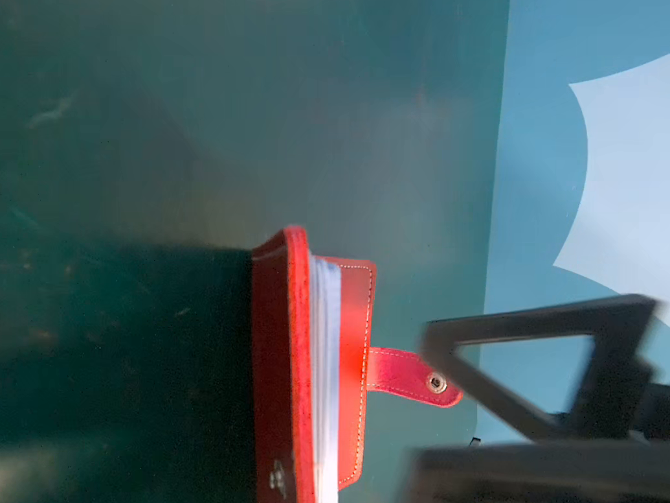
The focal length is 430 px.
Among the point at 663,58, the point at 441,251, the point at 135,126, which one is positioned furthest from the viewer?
the point at 663,58

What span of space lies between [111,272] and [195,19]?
0.065 m

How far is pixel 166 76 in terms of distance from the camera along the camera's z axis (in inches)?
4.24

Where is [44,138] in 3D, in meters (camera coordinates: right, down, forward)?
(-0.056, -0.020, 0.082)

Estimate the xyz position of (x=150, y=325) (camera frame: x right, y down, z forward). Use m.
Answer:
(-0.046, 0.018, 0.104)

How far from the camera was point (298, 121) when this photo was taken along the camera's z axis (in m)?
0.161

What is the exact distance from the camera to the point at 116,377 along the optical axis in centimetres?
9.6

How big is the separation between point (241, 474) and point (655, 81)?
0.604 m

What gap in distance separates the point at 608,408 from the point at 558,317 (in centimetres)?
3.5

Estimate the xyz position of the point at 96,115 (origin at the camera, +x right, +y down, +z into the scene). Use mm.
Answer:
(-51, -27, 91)

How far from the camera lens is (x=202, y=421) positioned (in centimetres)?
12.0

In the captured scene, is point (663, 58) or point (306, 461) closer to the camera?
point (306, 461)

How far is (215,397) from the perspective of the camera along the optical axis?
0.408 feet

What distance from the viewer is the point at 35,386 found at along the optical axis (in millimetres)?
80

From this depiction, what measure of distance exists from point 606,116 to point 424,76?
14.77 inches

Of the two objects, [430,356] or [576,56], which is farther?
[576,56]

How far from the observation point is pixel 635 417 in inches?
6.33

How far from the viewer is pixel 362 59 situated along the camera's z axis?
0.675 ft

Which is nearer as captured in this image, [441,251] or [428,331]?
[428,331]

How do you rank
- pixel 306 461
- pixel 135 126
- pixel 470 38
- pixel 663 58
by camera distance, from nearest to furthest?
pixel 306 461
pixel 135 126
pixel 470 38
pixel 663 58

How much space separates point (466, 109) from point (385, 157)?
0.195 metres

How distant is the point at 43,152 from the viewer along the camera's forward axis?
3.21 inches
